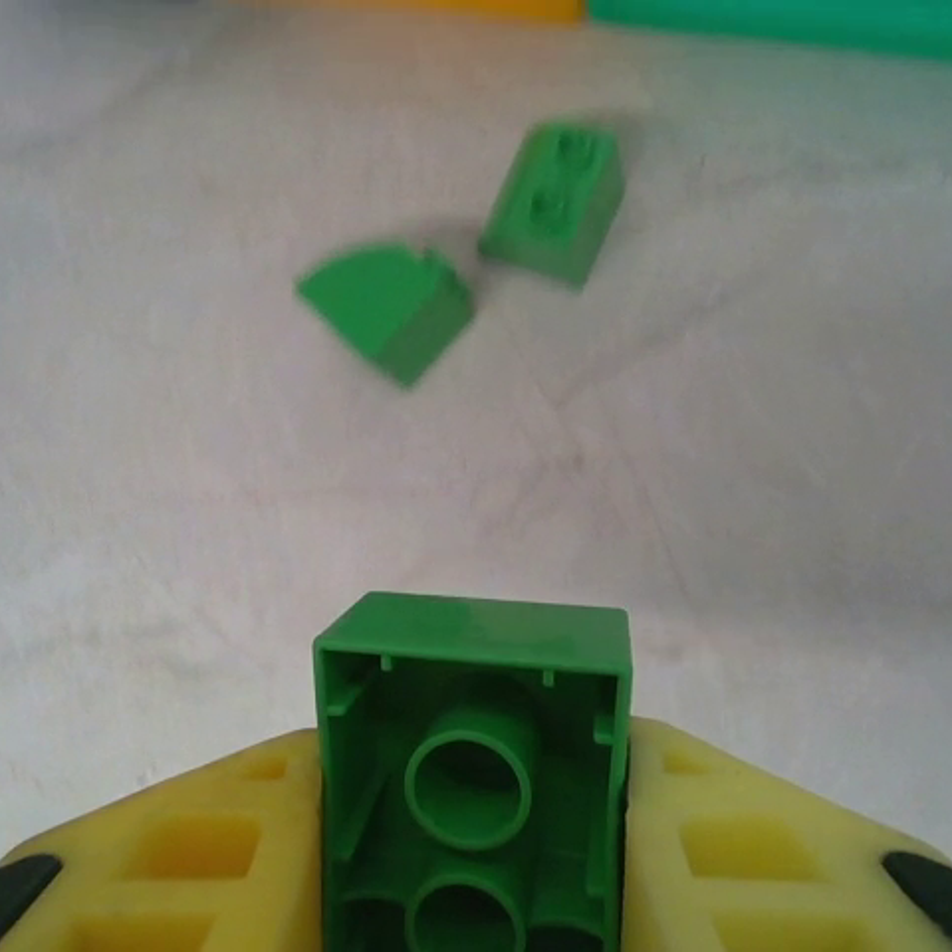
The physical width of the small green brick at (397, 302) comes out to 37 mm.
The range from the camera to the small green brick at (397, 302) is 196 mm.
